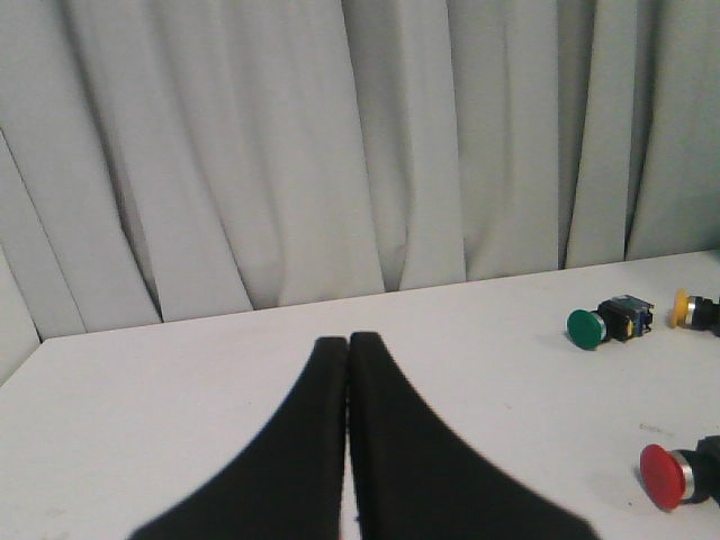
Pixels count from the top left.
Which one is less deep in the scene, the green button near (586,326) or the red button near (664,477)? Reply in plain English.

The closer one is the red button.

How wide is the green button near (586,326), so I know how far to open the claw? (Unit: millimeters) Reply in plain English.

It's about 38 mm across.

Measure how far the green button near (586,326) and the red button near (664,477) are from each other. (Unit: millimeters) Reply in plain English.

~198 mm

